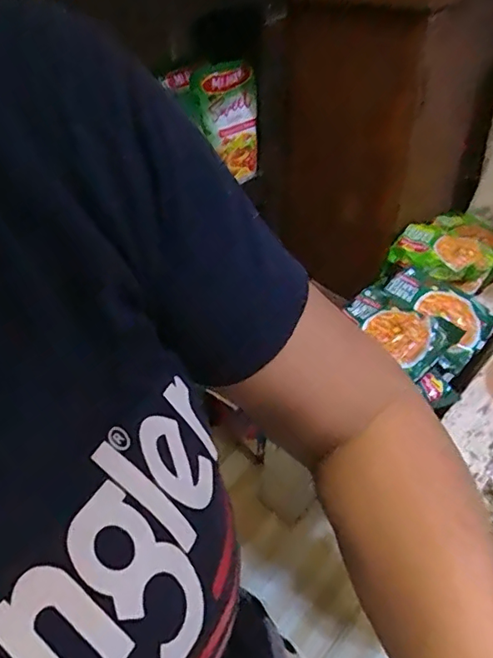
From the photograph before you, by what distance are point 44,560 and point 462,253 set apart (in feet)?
2.322

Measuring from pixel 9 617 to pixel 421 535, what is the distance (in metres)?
0.164

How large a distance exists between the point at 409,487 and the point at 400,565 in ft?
0.104

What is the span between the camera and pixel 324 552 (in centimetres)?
84.8

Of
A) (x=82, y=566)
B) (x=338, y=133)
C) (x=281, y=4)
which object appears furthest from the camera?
(x=338, y=133)

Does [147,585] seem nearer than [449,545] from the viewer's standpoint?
Yes

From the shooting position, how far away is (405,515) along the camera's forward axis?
0.808 ft

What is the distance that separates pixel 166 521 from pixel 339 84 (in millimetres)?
709

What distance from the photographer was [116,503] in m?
0.177

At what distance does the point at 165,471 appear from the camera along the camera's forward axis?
0.188m

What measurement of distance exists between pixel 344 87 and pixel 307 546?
2.290ft

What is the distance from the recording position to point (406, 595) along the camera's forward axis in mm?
236

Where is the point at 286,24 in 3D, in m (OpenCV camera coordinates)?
(0.058, -0.436, 0.706)

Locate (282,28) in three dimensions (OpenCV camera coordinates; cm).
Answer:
(5.2, -43.4, 71.2)

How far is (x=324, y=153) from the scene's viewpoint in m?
0.807

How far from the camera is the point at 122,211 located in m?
0.188

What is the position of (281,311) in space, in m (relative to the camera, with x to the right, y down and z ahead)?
(0.016, -0.009, 0.245)

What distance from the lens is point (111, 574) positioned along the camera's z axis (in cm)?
16.7

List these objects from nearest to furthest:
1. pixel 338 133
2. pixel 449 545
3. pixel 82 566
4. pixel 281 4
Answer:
pixel 82 566
pixel 449 545
pixel 281 4
pixel 338 133

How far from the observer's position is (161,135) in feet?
0.659

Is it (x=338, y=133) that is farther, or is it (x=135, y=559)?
(x=338, y=133)

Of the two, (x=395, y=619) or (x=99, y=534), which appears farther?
(x=395, y=619)

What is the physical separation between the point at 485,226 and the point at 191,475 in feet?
2.671
